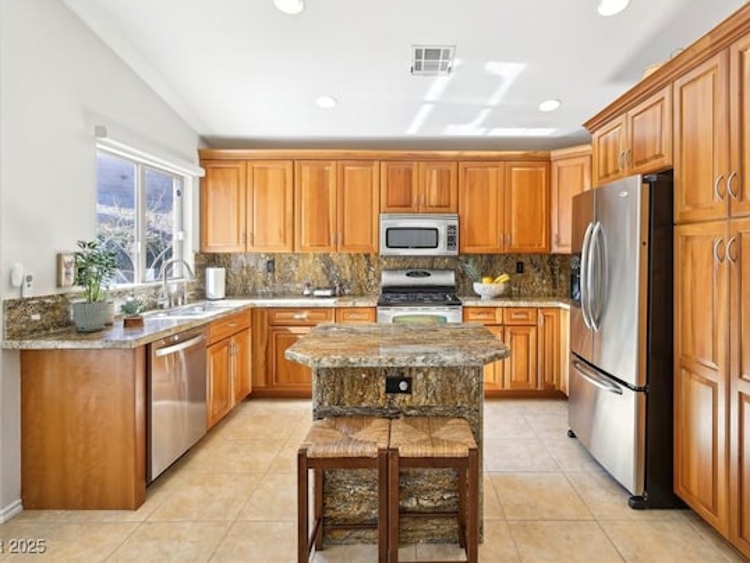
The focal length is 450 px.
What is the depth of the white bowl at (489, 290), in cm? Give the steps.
Opposite edges: (473, 288), (506, 288)
Physical span ≈ 32.2 cm
Apparent span = 506 - 473 = 33 px
Distance from the camera = focal length * physical span / apparent span = 450 * 32.2 / 33 = 439.1 cm
